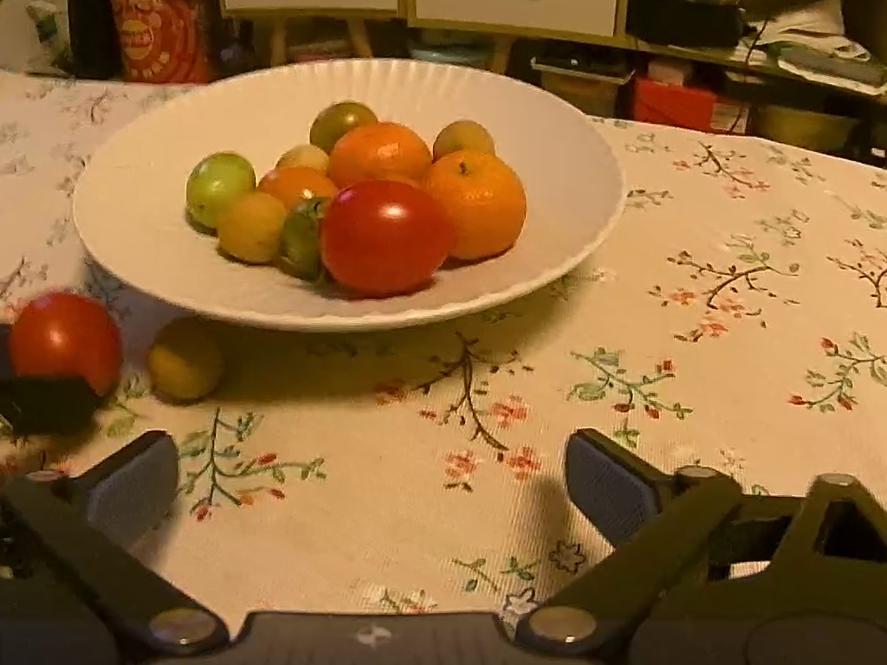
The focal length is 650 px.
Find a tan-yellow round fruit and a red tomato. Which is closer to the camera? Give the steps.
Tan-yellow round fruit: pixel (253, 220), depth ≈ 21.4 cm
Red tomato: pixel (383, 240), depth ≈ 17.6 cm
Depths: 17.6 < 21.4
Closer: red tomato
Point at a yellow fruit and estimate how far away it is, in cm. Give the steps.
Location: (464, 134)
Opposite edges: (435, 141), (490, 136)
Apparent size = √((490 − 435)² + (141 − 136)²) = 55 px
Real size ≈ 2.3 cm
Depth = focal length × real size / apparent size = 650 × 2.3 / 55 = 27.2 cm
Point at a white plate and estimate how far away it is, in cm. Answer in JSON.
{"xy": [127, 201], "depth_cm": 23.2}
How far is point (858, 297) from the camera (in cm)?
20.8
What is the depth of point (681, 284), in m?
0.22
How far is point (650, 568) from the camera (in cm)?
6.5
